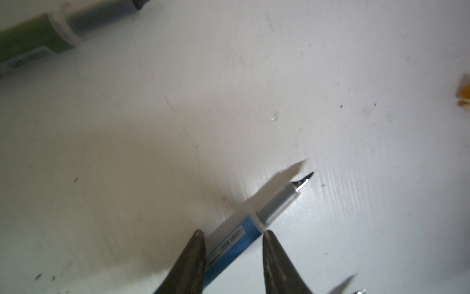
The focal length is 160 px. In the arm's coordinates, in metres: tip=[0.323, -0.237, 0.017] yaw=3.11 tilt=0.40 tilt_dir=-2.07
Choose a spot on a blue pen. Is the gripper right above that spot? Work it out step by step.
Blue pen: pixel (248, 230)
Where the gripper would land: (232, 237)
Gap right in the picture ≈ 0.010 m
Gap up in the picture ≈ 0.004 m
Picture right, in the arm's axes = (cos(yaw), sin(yaw)) = (cos(3.11), sin(3.11)) = (-1.000, 0.032)
Picture up, in the arm's axes = (-sin(yaw), cos(yaw)) = (-0.032, -1.000)
Move = gap right * picture right + gap up * picture up = 0.010 * (-1.000, 0.032) + 0.004 * (-0.032, -1.000) = (-0.010, -0.004) m
Goal = tip + move = (0.323, -0.237) + (-0.010, -0.004) = (0.313, -0.241) m
Distance to move = sqrt((-0.010)^2 + (-0.004)^2) = 0.011 m
Lined up (within 0.02 m)? 0.011 < 0.02, so yes
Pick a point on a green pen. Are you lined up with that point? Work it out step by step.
Green pen: pixel (49, 34)
Where the gripper would land: (232, 237)
Gap right in the picture ≈ -0.074 m
Gap up in the picture ≈ 0.095 m
Picture right, in the arm's axes = (cos(yaw), sin(yaw)) = (cos(3.11), sin(3.11)) = (-1.000, 0.032)
Picture up, in the arm's axes = (-sin(yaw), cos(yaw)) = (-0.032, -1.000)
Move = gap right * picture right + gap up * picture up = -0.074 * (-1.000, 0.032) + 0.095 * (-0.032, -1.000) = (0.071, -0.097) m
Goal = tip + move = (0.323, -0.237) + (0.071, -0.097) = (0.394, -0.334) m
Distance to move = sqrt(0.071^2 + (-0.097)^2) = 0.120 m
Lined up (within 0.02 m)? 0.120 >= 0.02, so no
